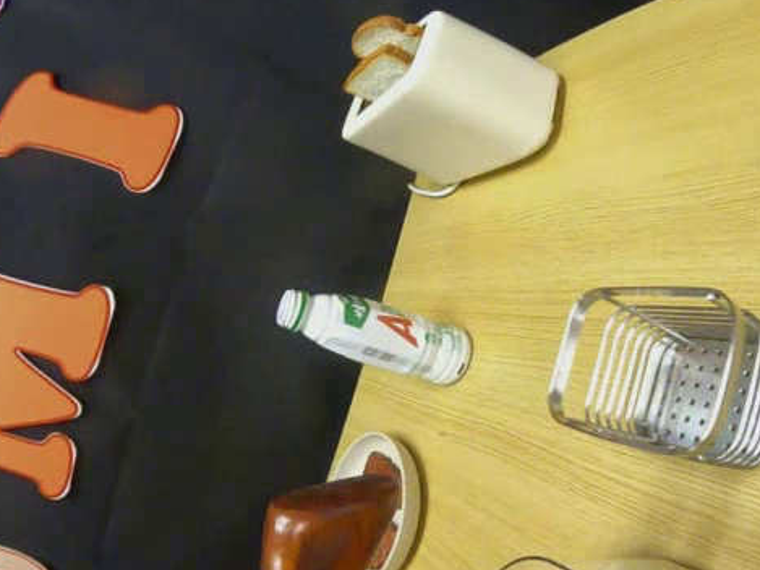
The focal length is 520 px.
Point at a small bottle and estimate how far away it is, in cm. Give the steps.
Pixel: (381, 337)
Opposite edges: (278, 303), (466, 364)
Span in pixels = √((466 − 278)² + (364 − 303)²) = 198 px
Real span ≈ 18.2 cm
Depth = focal length × real span ÷ span in pixels = 520 × 18.2 ÷ 198 = 47.8 cm
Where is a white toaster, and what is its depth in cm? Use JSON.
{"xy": [457, 101], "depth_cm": 37.4}
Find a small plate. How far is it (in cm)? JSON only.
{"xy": [381, 518], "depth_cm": 10.6}
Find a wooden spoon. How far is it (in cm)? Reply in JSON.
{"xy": [320, 549], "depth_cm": 10.0}
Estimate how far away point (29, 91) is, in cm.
61.6
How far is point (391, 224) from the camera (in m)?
0.788
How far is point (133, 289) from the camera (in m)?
0.713
